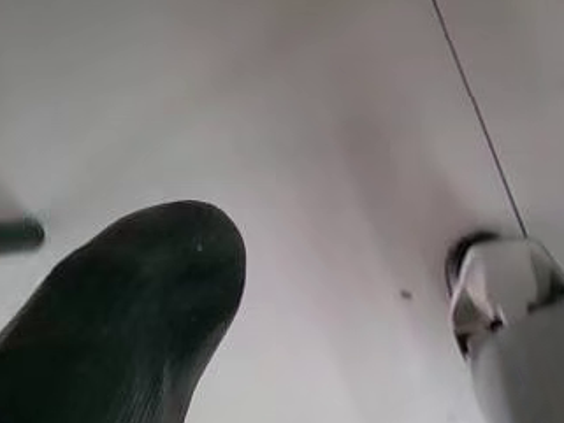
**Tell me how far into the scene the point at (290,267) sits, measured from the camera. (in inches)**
25.1 inches.

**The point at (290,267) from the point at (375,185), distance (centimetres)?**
10.4 centimetres.

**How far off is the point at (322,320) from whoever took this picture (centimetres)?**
63.7 centimetres.

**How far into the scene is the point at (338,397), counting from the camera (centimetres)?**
63.8 centimetres.

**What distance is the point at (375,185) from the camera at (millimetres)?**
619 millimetres.

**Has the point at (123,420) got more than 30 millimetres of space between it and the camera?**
Yes.

